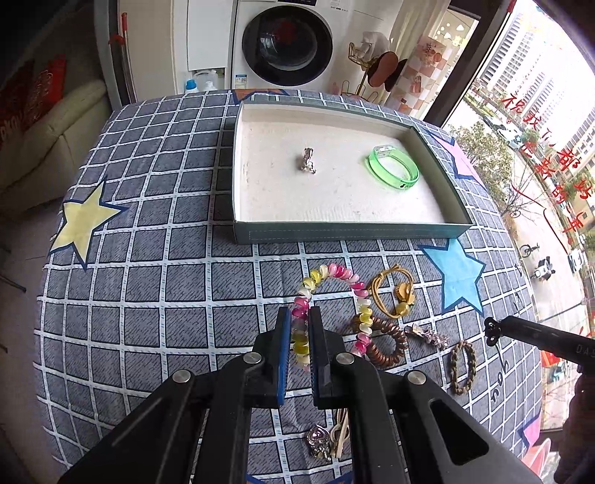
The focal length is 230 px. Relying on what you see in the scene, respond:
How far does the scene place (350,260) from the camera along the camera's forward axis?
8.60 inches

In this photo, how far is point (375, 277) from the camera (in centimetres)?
21.0

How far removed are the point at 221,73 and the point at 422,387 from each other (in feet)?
5.008

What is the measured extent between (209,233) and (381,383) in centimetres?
18.9

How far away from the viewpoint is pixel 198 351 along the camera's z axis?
0.517ft

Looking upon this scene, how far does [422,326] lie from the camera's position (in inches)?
7.92

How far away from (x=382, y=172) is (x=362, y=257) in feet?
0.410

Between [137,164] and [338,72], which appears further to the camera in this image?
[338,72]

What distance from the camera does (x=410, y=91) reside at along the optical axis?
77.3 cm

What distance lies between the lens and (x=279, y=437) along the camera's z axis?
138 millimetres

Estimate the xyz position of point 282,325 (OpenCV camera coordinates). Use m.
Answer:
(-0.008, 0.032, 0.102)

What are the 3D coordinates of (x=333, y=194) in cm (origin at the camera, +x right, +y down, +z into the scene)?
(3.7, -6.6, 24.7)

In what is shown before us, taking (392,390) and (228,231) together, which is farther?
(228,231)

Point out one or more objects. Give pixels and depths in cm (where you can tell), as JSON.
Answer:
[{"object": "silver charm", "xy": [308, 160], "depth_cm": 24.9}, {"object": "grey-green tray", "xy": [349, 233], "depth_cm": 21.1}, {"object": "green bangle", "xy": [394, 168]}]

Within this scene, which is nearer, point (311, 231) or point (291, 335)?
point (291, 335)

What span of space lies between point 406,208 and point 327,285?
151mm

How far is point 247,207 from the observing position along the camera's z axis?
8.72 inches

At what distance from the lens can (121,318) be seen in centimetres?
15.1
